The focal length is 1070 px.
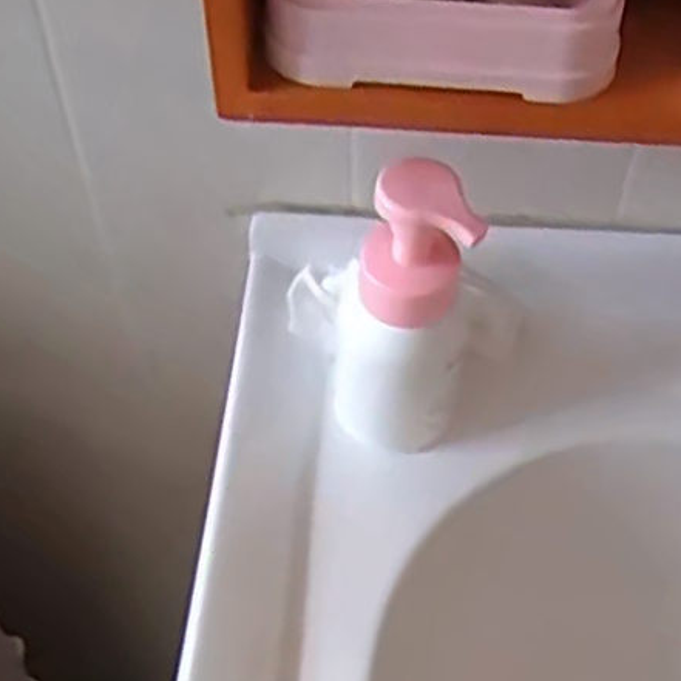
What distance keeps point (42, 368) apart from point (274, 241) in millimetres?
224

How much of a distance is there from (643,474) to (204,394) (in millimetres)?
315

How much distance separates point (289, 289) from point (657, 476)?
0.723ft

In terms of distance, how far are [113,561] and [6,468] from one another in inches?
4.61

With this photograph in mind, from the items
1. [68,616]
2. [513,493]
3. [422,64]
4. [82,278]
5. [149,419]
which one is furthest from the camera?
[68,616]

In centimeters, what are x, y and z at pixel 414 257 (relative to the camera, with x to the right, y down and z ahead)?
(3.2, -3.6, 45.7)

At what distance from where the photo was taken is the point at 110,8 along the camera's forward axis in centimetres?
50.5

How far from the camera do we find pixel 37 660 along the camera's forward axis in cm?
91.7

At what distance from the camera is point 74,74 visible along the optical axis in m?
0.546

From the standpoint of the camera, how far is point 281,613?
505mm

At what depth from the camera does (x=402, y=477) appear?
21.45 inches

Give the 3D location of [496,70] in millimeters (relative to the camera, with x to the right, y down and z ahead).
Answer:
(57, -98, 388)

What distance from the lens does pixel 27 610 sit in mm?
903

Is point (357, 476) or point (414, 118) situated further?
point (357, 476)

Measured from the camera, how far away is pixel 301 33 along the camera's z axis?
39.0 cm

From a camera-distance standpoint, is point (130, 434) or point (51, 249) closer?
point (51, 249)

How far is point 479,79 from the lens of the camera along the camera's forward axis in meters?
0.392

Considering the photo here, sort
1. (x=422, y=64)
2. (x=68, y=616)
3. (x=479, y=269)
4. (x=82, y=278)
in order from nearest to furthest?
(x=422, y=64)
(x=479, y=269)
(x=82, y=278)
(x=68, y=616)

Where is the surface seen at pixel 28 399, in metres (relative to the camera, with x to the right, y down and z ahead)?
(-0.215, 0.041, 0.758)

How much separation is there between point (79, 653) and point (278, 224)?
1.619 feet

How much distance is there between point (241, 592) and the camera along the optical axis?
50.1 centimetres

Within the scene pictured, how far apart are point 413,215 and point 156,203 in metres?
0.227

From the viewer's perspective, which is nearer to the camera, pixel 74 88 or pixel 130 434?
pixel 74 88
